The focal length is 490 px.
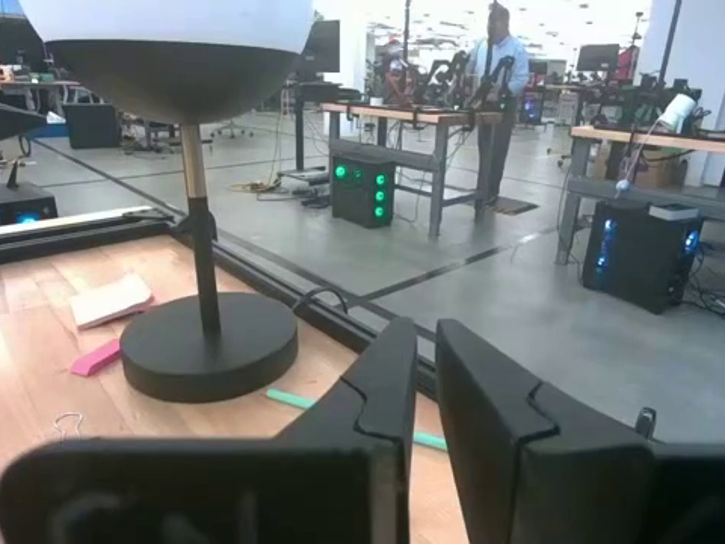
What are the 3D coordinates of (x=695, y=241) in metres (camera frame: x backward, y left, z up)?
(-2.541, -1.786, 0.166)

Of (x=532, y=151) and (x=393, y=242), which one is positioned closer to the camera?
(x=393, y=242)

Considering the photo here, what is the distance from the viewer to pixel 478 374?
79 millimetres

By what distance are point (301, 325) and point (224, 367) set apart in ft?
0.404

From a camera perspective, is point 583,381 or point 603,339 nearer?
point 583,381

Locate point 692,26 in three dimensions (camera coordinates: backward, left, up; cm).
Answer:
(-413.1, -289.2, 214.8)

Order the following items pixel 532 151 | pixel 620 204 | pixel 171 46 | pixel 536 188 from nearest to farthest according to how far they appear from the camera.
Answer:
pixel 171 46
pixel 620 204
pixel 536 188
pixel 532 151

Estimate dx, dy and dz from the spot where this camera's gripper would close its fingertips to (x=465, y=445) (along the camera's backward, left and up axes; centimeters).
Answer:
(2.4, -0.4, -1.2)

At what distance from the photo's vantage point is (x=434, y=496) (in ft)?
0.975

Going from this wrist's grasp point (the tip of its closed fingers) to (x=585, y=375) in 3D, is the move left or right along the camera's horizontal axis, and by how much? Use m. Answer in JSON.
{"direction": "right", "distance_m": 0.889}

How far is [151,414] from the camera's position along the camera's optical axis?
0.365 metres

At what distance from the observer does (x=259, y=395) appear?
0.391 m

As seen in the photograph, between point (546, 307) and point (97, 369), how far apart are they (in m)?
2.428

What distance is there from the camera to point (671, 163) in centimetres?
317.3

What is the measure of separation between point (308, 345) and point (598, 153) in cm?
333.1

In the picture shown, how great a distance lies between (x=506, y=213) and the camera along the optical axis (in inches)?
162.23

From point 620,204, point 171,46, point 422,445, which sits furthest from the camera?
point 620,204

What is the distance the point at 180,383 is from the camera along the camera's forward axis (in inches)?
14.86

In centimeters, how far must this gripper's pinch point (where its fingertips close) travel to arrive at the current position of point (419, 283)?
270.0

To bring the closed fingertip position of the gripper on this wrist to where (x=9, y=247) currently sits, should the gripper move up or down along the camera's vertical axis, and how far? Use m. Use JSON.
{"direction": "up", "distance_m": 0.051}

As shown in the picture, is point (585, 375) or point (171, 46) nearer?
point (171, 46)

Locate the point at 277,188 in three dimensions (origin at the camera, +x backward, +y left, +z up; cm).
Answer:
(-471.8, 81.6, 80.6)

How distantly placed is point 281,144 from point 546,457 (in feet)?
20.025

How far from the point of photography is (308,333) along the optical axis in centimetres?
48.3

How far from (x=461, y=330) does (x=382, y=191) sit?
357.2cm

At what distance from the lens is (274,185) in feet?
15.340

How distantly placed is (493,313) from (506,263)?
2.471 feet
